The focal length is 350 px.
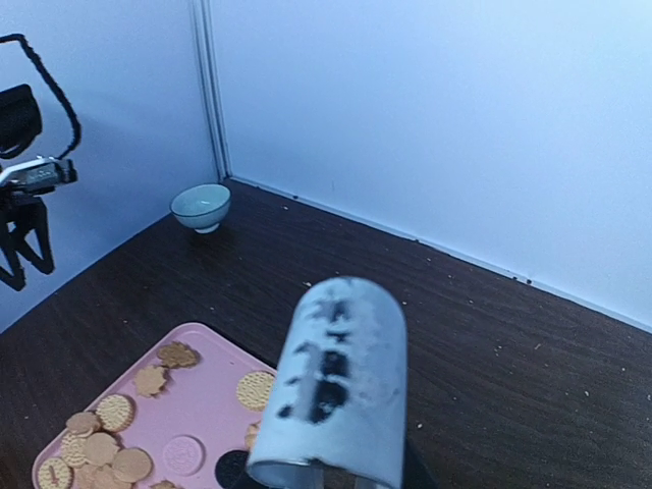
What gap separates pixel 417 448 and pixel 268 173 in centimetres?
60.4

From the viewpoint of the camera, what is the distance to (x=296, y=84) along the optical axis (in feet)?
1.880

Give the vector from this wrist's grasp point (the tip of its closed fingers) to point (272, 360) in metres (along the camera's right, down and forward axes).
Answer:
(-0.071, 0.085, 0.299)

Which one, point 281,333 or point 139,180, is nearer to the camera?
point 281,333

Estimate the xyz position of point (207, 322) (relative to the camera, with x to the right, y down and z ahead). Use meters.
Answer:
(-0.167, 0.108, 0.437)

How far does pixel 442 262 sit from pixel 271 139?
0.411m

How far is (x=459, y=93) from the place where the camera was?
428 millimetres

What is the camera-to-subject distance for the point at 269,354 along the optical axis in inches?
15.70

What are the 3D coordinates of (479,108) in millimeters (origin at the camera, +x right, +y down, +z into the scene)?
(205, -185, 424)

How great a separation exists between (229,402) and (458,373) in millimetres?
264

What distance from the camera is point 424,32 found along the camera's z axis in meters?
0.407

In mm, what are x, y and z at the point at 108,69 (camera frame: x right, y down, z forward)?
(-402, -311, 480)

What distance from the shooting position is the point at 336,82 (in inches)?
20.75

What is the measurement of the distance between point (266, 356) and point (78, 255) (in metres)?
0.452

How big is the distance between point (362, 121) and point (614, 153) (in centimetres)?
39.0

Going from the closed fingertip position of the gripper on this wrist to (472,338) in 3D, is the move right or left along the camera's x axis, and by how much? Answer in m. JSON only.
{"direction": "right", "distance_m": 0.179}

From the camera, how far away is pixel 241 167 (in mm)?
772

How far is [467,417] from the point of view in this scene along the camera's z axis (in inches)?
12.68

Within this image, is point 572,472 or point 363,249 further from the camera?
point 363,249

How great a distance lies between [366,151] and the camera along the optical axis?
568 millimetres

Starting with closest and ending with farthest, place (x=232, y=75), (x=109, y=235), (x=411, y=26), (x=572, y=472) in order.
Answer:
(x=572, y=472) < (x=411, y=26) < (x=109, y=235) < (x=232, y=75)

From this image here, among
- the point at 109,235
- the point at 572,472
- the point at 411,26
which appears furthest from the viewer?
the point at 109,235

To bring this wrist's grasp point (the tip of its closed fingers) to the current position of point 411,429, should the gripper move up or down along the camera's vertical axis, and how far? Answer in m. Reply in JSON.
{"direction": "down", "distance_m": 0.140}

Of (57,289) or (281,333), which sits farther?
(57,289)

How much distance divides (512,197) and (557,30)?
0.812ft

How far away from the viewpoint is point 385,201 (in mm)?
598

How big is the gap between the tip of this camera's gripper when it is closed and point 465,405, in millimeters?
309
